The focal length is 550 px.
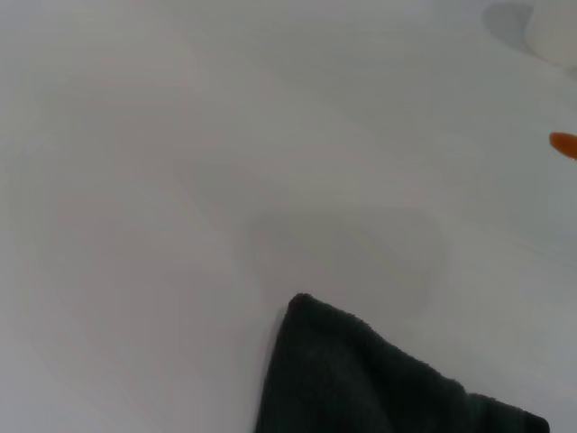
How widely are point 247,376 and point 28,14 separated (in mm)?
264

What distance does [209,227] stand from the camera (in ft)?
0.844

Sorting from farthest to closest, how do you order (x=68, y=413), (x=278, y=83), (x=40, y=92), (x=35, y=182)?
1. (x=278, y=83)
2. (x=40, y=92)
3. (x=35, y=182)
4. (x=68, y=413)

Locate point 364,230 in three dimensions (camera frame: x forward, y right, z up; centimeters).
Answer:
(27.0, 4.0, -0.6)

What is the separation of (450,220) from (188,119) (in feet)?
0.489

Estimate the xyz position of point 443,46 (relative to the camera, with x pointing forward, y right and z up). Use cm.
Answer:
(38.6, 11.2, 12.0)

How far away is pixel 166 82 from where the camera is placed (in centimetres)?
31.8

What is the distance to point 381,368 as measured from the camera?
8.44 inches

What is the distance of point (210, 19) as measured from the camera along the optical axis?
36.4 cm

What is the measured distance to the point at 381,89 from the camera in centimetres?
34.5

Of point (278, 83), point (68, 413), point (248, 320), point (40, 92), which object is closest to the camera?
point (68, 413)

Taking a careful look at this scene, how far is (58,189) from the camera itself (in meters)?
0.258

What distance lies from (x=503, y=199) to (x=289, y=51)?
161 millimetres

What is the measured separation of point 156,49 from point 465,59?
20.7cm

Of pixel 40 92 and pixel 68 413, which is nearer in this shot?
pixel 68 413

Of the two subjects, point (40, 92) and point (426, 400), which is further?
point (40, 92)

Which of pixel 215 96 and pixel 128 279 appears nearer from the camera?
pixel 128 279

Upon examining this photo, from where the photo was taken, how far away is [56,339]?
21.3cm

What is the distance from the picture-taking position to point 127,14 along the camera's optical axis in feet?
1.159

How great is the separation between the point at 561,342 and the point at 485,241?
0.058m

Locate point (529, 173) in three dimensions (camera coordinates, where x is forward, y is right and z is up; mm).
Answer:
(315, 141, 26)

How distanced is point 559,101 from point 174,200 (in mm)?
264

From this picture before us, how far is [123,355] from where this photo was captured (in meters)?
0.212
